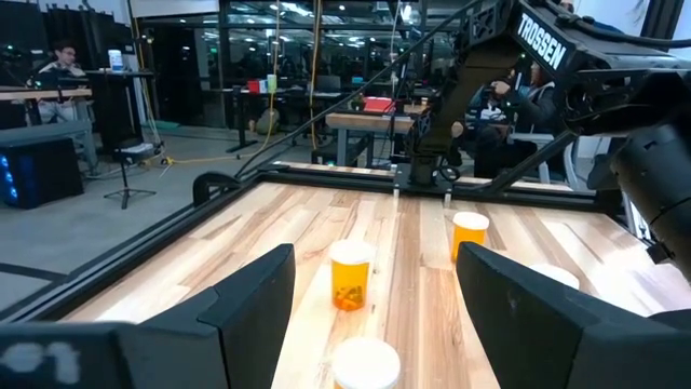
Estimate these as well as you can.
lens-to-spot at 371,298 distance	41.0 centimeters
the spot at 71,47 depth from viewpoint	306.6 centimeters
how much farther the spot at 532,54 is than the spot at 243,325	27.1 centimeters
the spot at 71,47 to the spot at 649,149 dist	409.9 centimeters
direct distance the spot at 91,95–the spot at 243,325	378.2 centimeters
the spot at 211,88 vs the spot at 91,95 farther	The spot at 211,88
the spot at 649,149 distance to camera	21.6 centimeters
